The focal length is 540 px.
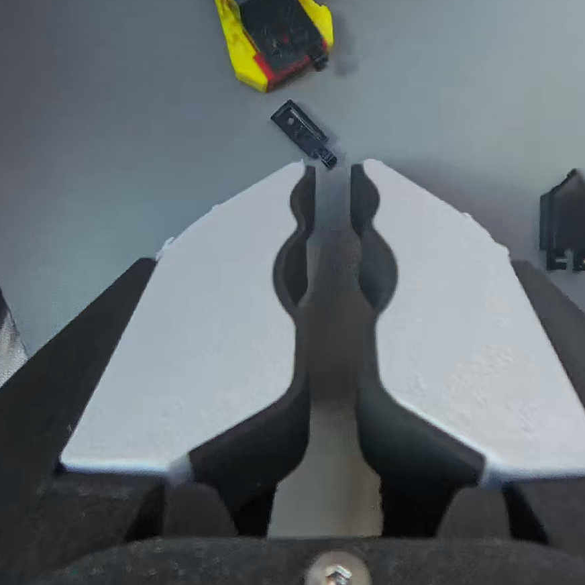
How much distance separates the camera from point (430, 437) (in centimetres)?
6.9

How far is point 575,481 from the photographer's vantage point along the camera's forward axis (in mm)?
64

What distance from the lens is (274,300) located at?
0.087 metres

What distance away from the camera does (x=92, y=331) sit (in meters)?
0.084

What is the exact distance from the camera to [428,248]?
9.6 centimetres

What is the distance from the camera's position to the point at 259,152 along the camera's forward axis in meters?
0.153
